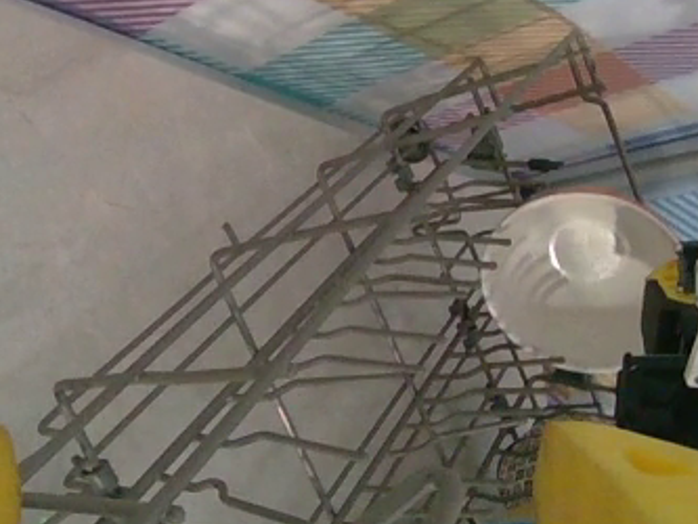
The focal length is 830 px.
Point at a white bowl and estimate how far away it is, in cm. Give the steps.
Position in the image: (562, 290)
Opposite edges: (543, 355), (604, 193)
Size in the image = sqrt((604 - 543)^2 + (355 - 193)^2) = 173 px
Real size: about 10.4 cm
Distance = focal length * real size / size in the image = 830 * 10.4 / 173 = 49.9 cm
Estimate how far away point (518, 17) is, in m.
0.506
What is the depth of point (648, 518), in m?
0.068
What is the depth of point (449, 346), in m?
0.604
